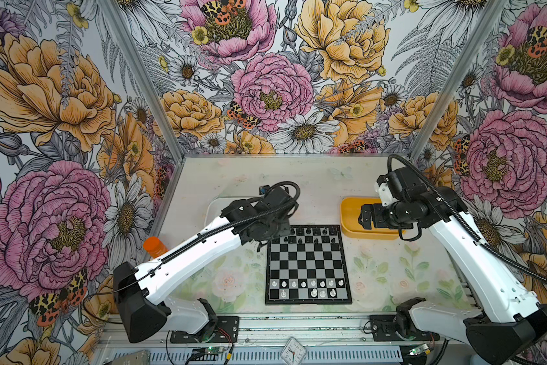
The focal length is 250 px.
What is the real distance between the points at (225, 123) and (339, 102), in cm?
52.7
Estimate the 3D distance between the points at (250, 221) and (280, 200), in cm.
9.2
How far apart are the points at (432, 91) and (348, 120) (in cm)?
35.4
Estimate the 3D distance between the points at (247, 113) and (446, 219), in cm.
88.2
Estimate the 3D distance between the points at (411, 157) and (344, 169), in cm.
38.0
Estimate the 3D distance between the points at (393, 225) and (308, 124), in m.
0.66
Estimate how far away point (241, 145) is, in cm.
124.9
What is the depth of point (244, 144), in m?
1.25
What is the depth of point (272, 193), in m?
0.56
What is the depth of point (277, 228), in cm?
62.5
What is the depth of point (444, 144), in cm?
106.0
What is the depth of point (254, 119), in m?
1.13
